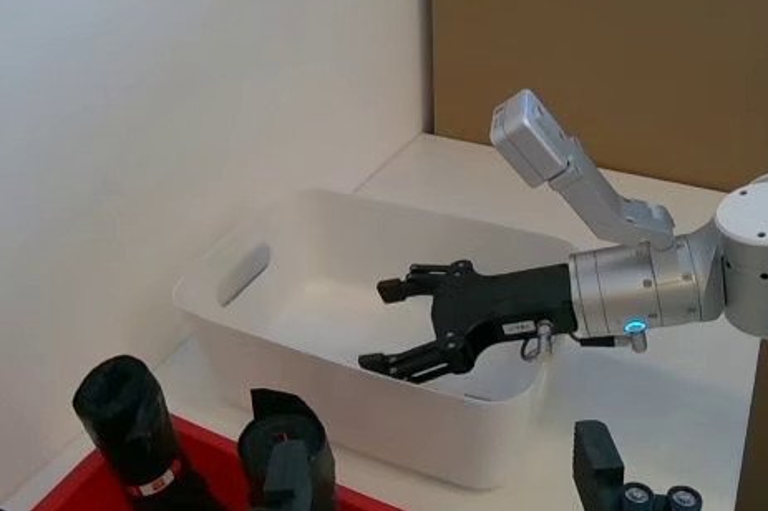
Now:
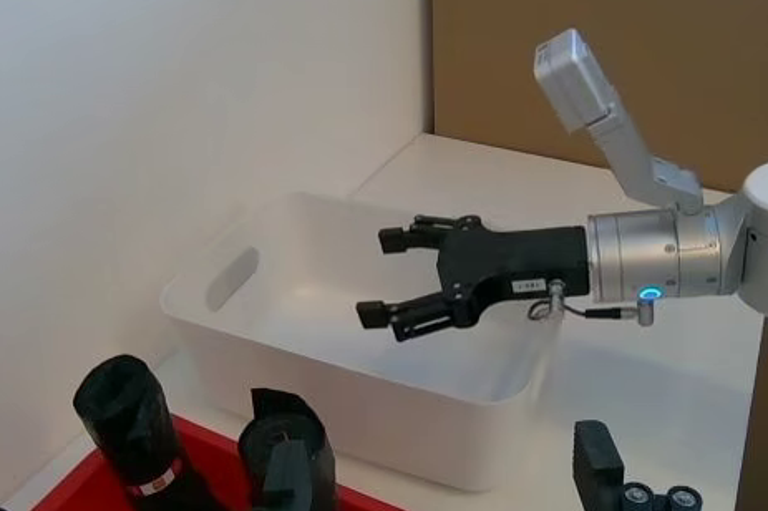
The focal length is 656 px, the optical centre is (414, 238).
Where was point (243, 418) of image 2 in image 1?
[246, 417]
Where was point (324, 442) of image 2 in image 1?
[323, 443]
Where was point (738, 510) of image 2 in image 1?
[738, 510]
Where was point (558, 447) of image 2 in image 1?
[560, 446]
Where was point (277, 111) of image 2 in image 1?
[277, 111]
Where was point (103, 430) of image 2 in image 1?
[103, 431]
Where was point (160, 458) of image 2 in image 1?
[159, 459]
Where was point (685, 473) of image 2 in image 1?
[686, 473]
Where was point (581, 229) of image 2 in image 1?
moved
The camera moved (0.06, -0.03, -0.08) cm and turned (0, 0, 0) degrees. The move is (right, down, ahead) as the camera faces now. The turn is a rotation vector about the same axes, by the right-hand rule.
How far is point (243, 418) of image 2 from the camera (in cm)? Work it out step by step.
Match in image 1: (246, 417)
Lens distortion: small
With the camera's turn undone = (246, 417) rotated by (0, 0, 0) degrees = (246, 417)
Disparity in x = 246 - 243 = 3 px, too small to triangulate
Depth: about 55.8 cm
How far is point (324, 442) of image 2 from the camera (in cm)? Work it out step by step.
Match in image 1: (323, 443)
Lens distortion: small
With the camera's turn undone = (323, 443) rotated by (0, 0, 0) degrees = (323, 443)
Disparity in x = 323 - 324 = -1 px, too small to triangulate
Depth: about 33.7 cm
